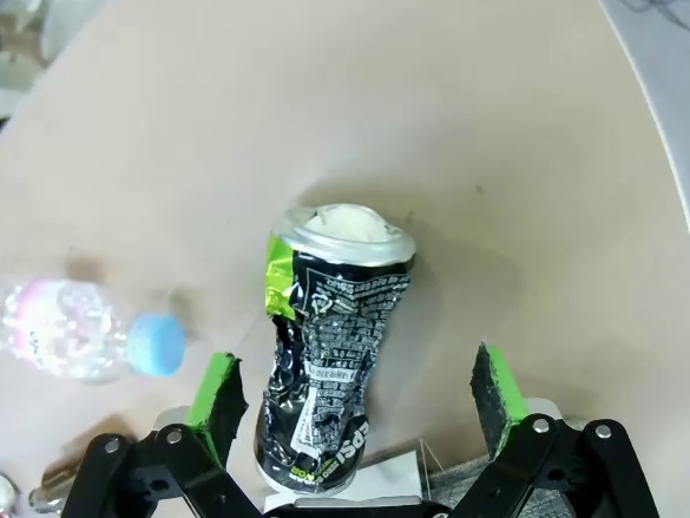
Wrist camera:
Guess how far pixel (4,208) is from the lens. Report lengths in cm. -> around 22.7 centimetres
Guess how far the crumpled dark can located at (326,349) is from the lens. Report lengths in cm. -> around 16.7 centimetres
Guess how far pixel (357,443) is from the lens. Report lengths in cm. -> around 19.5 centimetres
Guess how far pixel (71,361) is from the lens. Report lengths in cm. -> around 19.2 centimetres
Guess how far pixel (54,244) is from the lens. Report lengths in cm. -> around 22.7 centimetres
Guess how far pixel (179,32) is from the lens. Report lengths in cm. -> around 17.9 centimetres
